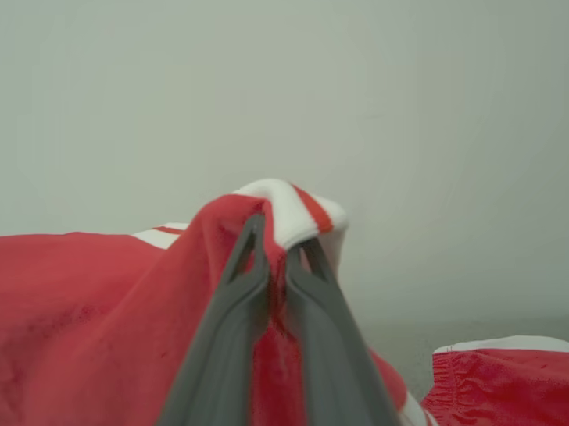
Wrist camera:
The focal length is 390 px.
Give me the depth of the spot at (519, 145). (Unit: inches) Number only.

16.8

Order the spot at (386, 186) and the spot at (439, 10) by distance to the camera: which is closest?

spot at (439, 10)

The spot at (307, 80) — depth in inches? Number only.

17.6

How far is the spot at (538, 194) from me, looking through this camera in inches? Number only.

17.4

